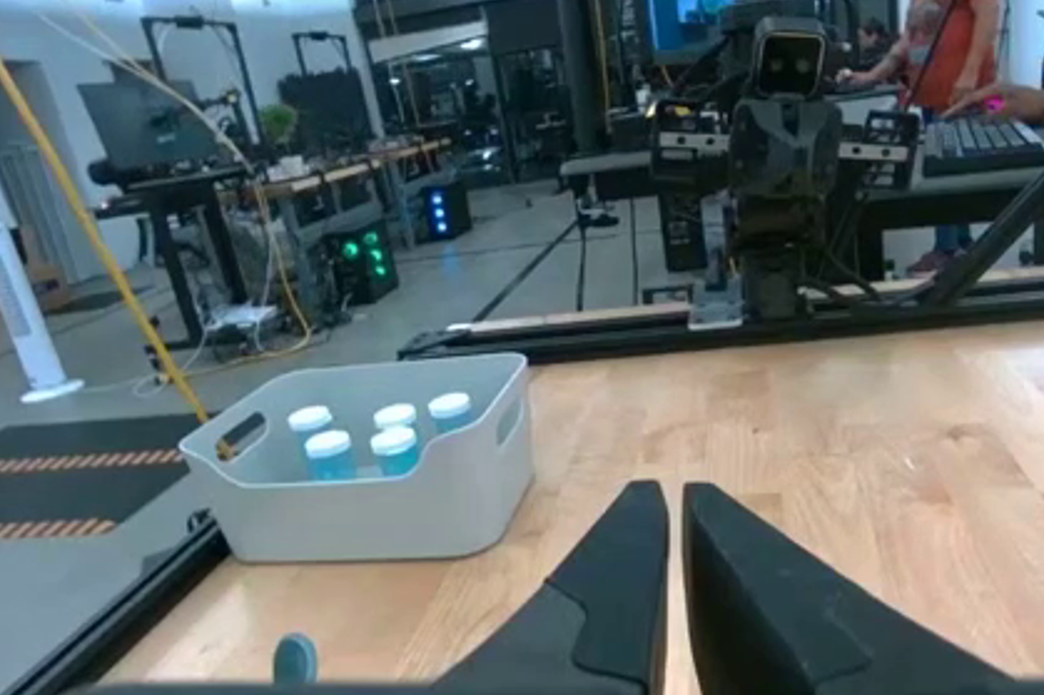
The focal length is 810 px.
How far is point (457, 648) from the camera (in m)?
0.387
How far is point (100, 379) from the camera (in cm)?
414.4
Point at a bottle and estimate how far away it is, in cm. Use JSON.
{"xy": [449, 407], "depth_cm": 52.2}
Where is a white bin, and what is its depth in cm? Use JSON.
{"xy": [437, 511], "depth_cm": 45.1}
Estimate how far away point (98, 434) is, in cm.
335.2
